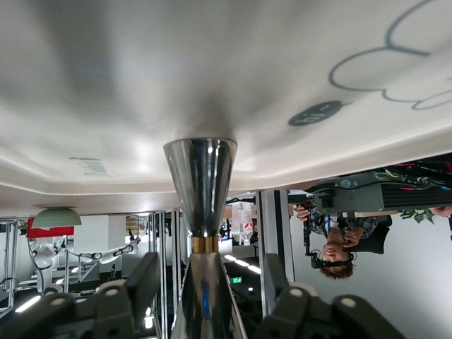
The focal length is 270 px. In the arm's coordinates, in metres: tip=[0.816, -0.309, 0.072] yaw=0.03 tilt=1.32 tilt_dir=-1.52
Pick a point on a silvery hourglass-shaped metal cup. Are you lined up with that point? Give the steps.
Silvery hourglass-shaped metal cup: pixel (200, 176)
Where the gripper would land if lowered straight down: (203, 156)
Offset right in the image ≈ 0.001 m
Offset up in the image ≈ 0.040 m (measured in the arm's xy plane; from this camera angle, the point appears below the landing spot)
Image right, in the arm's axes = (cos(yaw), sin(yaw)) = (cos(0.03), sin(0.03)) = (1.000, 0.030)
Image up, in the arm's axes = (-sin(yaw), cos(yaw)) = (-0.030, 1.000)
Move = offset right × image right + offset up × image up = 0.001 × (1.000, 0.030) + 0.040 × (-0.030, 1.000) = (0.000, 0.040) m
Goal = tip + move = (0.816, -0.309) + (0.000, 0.040) = (0.816, -0.269) m
Length of the move = √(0.000² + 0.040²) = 0.040 m
Lined up (within 0.02 m)? 0.040 ≥ 0.02, so no
